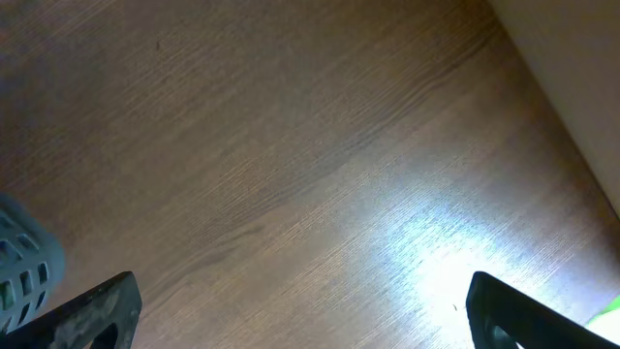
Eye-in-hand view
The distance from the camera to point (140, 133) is 32.5 cm.
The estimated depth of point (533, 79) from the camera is 38.6 cm.
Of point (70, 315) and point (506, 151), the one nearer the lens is point (70, 315).
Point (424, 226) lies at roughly 37.6 cm from the camera.
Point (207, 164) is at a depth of 33.6 cm.
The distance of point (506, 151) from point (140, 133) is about 42.3 cm.
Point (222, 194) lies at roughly 34.0 cm from the camera.
